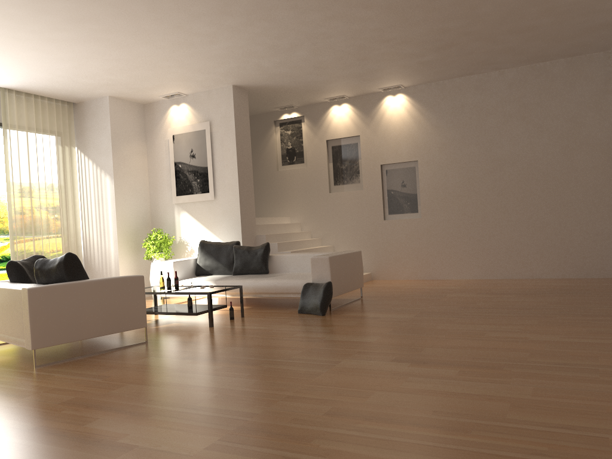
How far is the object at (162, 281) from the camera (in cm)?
716.4
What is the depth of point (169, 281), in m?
7.088
